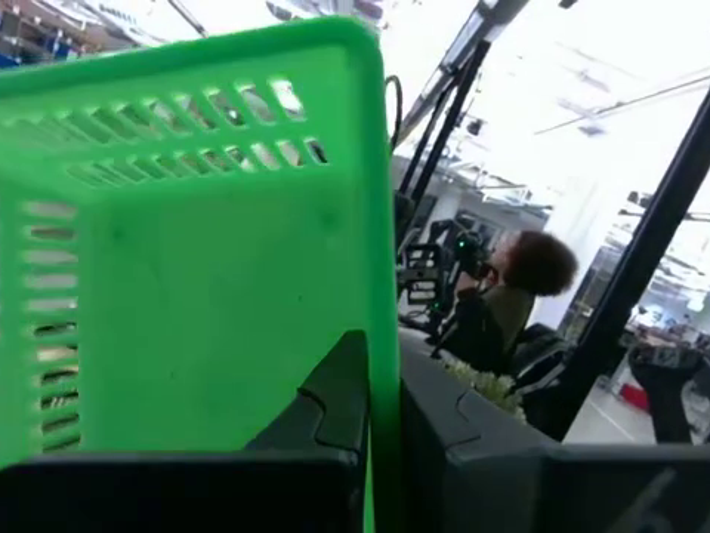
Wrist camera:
1. Determine whether the point at (x=676, y=227) or the point at (x=77, y=376) is closer to the camera.
point at (x=77, y=376)
2. Find the difference in distance from the camera, the point at (x=252, y=165) versus the point at (x=372, y=341). (in centimetres) Just the number.
7.9
3. What's the distance to the point at (x=346, y=376) from the camera position in centimetres? Just the number.
7.8
4. quick check: the point at (x=191, y=222) or the point at (x=380, y=507) closer to cam?
point at (x=380, y=507)
